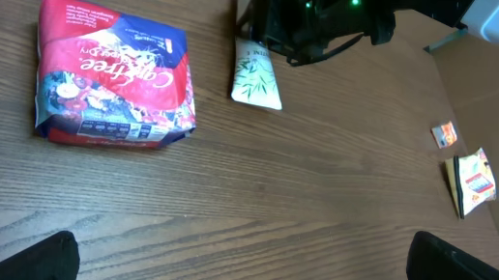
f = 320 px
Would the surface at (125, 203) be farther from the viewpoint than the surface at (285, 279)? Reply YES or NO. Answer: NO
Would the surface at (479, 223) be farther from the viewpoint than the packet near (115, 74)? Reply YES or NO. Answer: YES
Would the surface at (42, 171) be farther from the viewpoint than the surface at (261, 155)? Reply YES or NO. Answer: NO
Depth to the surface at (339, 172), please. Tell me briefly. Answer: It's roughly 495 millimeters from the lens.
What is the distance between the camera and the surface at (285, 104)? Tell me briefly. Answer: Around 473 millimeters.
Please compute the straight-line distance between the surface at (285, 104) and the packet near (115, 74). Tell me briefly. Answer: Best guess: 273 millimeters.
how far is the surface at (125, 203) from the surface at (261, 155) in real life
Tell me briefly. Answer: Looks like 183 millimeters.
